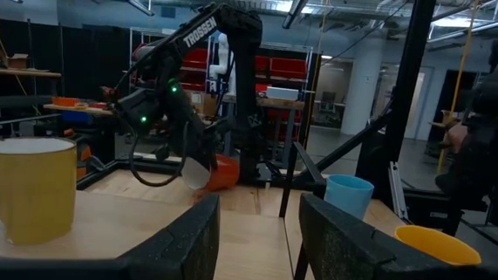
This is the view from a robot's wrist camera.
[INFO] L/R of the yellow mug at 29,166 w.r.t. gripper: Left
